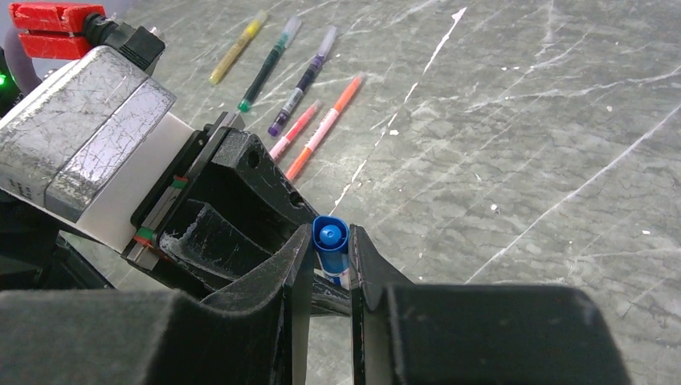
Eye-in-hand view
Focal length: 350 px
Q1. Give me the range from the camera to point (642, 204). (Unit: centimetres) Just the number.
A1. 24.6

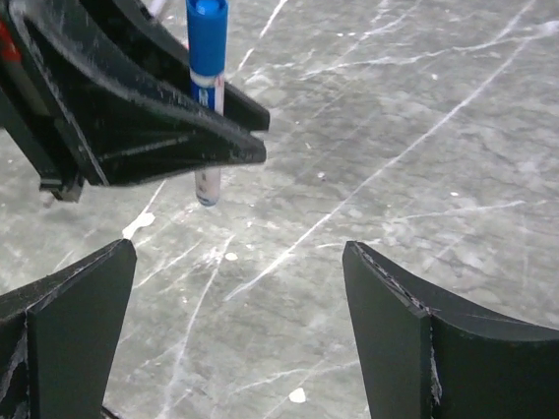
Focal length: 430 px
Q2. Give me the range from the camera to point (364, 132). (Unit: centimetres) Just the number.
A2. 34.9

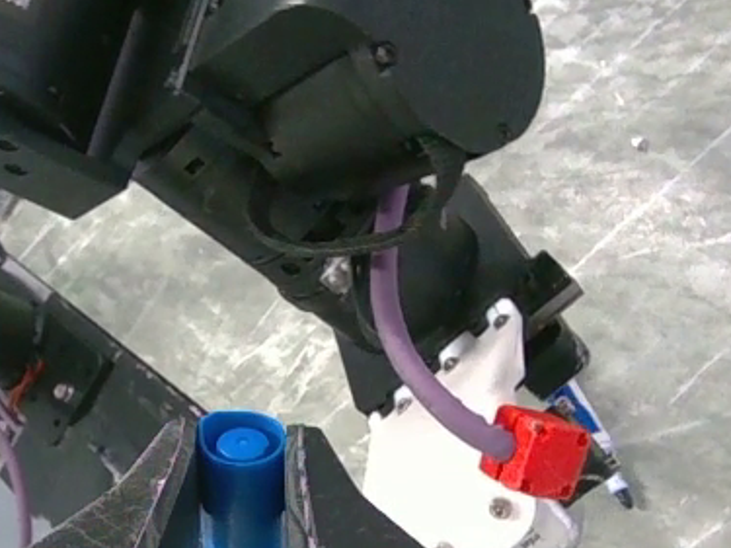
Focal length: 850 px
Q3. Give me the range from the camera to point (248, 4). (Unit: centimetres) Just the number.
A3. 18.1

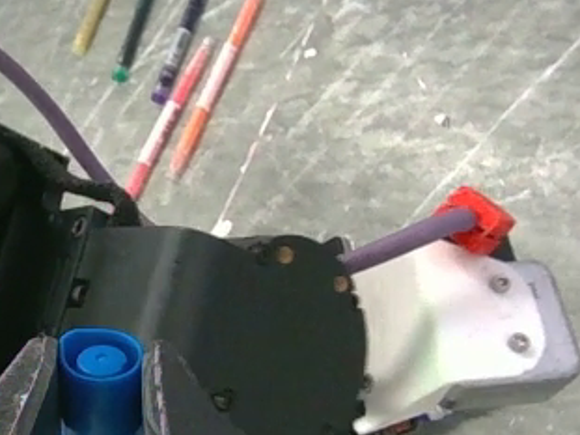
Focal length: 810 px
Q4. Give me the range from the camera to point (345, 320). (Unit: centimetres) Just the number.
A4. 22.4

